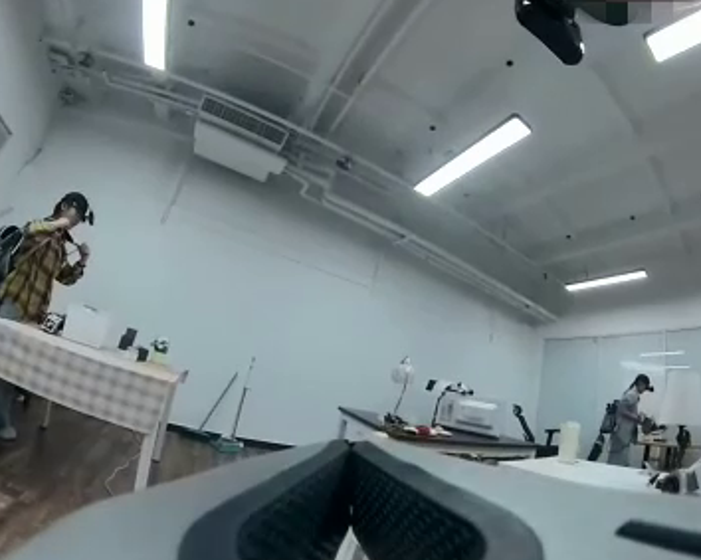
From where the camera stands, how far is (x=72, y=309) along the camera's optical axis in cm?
126.2

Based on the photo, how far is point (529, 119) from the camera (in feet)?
8.726

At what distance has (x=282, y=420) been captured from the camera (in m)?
3.065

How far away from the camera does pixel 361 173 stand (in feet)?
12.056

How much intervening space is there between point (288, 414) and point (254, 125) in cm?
304.9

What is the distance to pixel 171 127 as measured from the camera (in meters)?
3.030

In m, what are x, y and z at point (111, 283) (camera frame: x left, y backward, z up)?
(2.393, -2.535, -0.011)

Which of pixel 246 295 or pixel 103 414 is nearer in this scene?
pixel 103 414

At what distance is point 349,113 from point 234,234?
1865mm

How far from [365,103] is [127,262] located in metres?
2.975

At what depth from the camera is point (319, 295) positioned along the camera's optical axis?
358.4 cm

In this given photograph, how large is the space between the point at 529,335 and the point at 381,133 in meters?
4.848

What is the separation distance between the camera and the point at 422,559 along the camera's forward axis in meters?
0.060

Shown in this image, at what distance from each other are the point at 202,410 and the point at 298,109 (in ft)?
10.857

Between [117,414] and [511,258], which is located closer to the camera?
[117,414]

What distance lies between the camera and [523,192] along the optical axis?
12.231 feet

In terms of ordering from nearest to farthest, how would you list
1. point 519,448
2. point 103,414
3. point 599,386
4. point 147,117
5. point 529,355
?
point 103,414 → point 519,448 → point 147,117 → point 599,386 → point 529,355

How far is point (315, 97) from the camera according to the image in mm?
2748

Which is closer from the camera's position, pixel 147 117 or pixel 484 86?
pixel 484 86

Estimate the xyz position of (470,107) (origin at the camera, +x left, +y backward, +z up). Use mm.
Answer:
(-1222, -2744, 1781)

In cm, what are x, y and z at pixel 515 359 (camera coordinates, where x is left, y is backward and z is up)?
(-314.5, -513.3, -147.7)

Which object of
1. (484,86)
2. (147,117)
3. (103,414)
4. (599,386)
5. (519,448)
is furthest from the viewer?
(599,386)

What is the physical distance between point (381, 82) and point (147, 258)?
9.682ft
